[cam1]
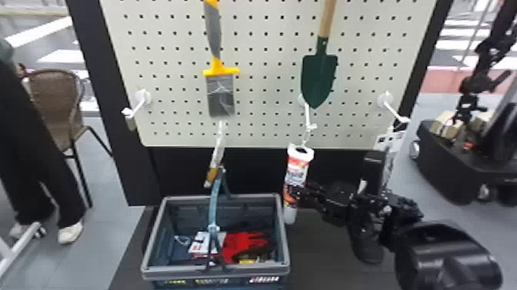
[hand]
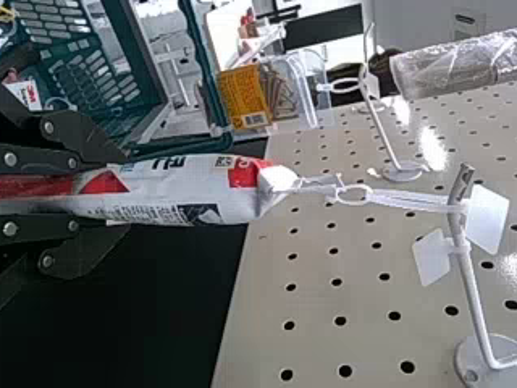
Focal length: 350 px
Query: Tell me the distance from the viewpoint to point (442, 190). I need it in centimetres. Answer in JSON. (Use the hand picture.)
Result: {"value_cm": 26.9}
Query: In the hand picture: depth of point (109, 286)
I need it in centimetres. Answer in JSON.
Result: {"value_cm": 27.8}
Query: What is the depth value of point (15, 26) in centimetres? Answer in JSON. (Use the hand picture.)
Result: {"value_cm": 41.4}
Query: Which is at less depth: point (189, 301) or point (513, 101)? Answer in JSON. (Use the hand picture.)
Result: {"value": "point (189, 301)"}
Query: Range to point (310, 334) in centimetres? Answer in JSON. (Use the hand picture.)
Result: {"value_cm": 19.3}
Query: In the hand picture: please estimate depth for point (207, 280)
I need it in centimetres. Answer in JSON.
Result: {"value_cm": 25.4}
